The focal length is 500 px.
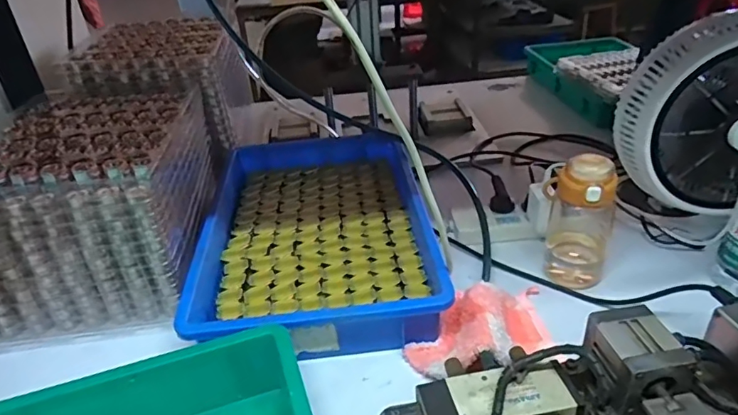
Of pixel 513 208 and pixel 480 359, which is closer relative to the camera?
pixel 480 359

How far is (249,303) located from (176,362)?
12.5cm

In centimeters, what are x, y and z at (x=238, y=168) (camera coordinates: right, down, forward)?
(-22.7, -6.7, 87.4)

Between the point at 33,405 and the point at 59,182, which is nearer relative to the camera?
the point at 33,405

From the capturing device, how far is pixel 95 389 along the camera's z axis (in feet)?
1.50

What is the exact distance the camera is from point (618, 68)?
101.4cm

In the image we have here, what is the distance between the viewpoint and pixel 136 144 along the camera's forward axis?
2.034 ft

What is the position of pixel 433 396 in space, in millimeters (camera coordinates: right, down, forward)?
(54, 159, 424)

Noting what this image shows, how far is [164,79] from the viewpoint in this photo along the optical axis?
0.81 metres

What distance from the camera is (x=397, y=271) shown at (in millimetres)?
621

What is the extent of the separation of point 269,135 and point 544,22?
207.4cm

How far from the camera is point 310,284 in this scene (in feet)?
2.01

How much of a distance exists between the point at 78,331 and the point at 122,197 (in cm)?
19.6

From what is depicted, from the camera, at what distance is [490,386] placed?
16.72 inches

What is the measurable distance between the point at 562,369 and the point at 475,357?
0.08 meters

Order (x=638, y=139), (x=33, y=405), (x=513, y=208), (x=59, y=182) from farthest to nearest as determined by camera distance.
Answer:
(x=513, y=208) > (x=638, y=139) > (x=59, y=182) > (x=33, y=405)

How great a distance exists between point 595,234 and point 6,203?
68.5cm

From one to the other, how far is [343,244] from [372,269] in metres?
0.07

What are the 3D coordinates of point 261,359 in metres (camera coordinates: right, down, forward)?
(-0.106, 0.150, 0.496)

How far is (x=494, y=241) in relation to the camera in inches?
28.24

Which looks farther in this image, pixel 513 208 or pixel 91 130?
pixel 513 208

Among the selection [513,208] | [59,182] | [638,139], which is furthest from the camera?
[513,208]

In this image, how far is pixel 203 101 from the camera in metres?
0.83
